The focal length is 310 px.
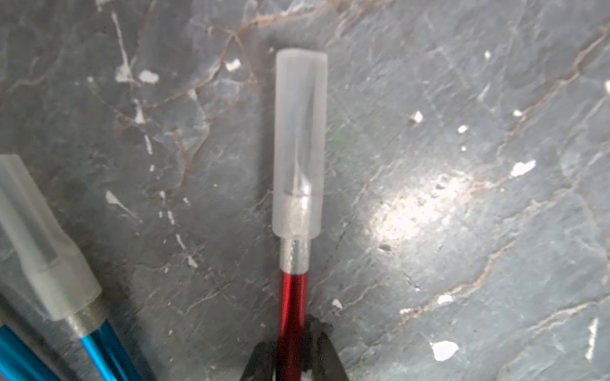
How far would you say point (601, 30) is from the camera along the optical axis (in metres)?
0.08

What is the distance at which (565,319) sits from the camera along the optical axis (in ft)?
0.32

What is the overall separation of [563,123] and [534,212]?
22mm

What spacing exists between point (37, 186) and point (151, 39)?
0.158 feet

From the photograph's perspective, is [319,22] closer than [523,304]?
Yes

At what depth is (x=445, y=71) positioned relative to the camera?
77 mm

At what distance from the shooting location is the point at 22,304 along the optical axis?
88 millimetres

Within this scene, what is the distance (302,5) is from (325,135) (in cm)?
2.9

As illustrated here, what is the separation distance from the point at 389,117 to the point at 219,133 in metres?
0.04

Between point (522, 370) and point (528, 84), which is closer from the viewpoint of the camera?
point (528, 84)

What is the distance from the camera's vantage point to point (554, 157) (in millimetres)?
83

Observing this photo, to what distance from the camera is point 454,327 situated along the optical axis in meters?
0.10

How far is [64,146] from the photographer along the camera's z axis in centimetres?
7.7

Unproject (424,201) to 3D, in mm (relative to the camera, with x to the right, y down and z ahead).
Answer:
(32, 3, 85)

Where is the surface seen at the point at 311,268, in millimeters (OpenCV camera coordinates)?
(2, 21, 88)

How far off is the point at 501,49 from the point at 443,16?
0.054 feet

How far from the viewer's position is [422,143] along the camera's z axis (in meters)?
0.08

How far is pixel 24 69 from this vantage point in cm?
7.2

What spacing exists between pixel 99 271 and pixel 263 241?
0.05 metres

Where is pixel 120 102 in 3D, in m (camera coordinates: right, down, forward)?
(-0.046, -0.020, 0.075)
